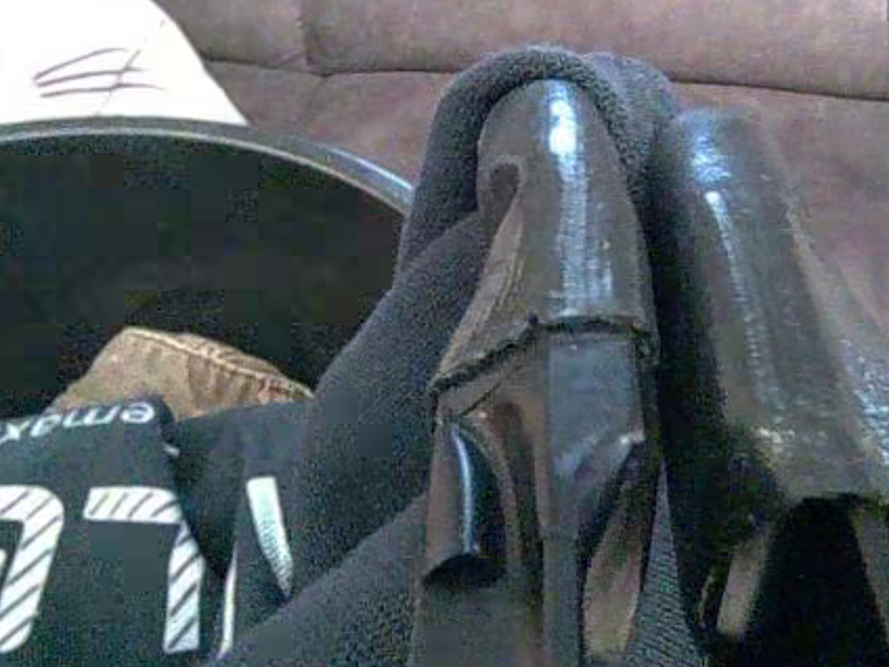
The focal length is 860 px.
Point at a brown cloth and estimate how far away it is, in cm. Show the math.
Location: (170, 363)
Opposite edges: (90, 368), (294, 379)
Span in pixels = sqrt((294 - 90)^2 + (379 - 368)^2) = 204 px
Physical span: about 7.7 cm
Distance = focal length * physical span / span in pixels = 860 * 7.7 / 204 = 32.5 cm
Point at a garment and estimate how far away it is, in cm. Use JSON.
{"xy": [351, 445], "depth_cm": 12.4}
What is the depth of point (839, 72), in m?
0.831
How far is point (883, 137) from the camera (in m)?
0.791
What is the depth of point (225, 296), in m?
0.331
